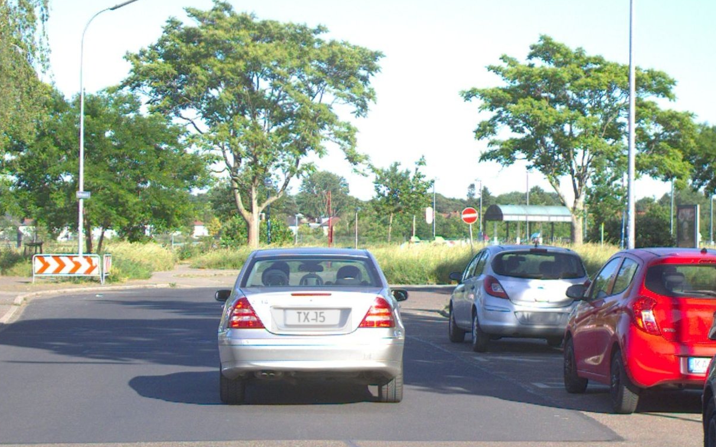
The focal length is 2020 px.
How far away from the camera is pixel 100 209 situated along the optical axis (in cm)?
7228

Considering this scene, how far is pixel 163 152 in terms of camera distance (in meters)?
70.6

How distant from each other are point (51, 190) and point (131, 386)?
58100 mm

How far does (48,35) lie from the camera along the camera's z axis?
6713 centimetres

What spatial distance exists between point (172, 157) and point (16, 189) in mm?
6120

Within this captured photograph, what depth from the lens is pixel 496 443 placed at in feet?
51.3

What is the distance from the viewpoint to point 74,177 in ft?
245

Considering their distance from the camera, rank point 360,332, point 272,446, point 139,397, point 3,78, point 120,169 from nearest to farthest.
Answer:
point 272,446 → point 360,332 → point 139,397 → point 3,78 → point 120,169

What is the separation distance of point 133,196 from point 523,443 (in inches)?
2246

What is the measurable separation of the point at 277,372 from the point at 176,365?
24.7ft

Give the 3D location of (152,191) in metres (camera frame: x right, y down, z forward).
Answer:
(-7.20, -1.13, 70.97)

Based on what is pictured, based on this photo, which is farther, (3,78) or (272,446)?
(3,78)

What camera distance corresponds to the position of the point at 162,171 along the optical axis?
7009 cm

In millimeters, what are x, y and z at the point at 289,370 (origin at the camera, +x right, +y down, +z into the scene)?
(-587, 1248, 17296)

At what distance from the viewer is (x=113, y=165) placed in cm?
7052

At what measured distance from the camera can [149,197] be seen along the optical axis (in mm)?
69294

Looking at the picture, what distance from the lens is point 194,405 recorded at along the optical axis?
19.0m

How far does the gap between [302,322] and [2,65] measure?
50198 millimetres

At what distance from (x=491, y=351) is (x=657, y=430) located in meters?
11.4

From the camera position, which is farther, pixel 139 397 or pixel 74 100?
pixel 74 100

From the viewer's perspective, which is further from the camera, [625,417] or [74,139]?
[74,139]

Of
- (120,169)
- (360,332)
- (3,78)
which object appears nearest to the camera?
(360,332)

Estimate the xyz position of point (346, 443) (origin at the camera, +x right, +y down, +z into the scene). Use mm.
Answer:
(-87, 1680, 15484)
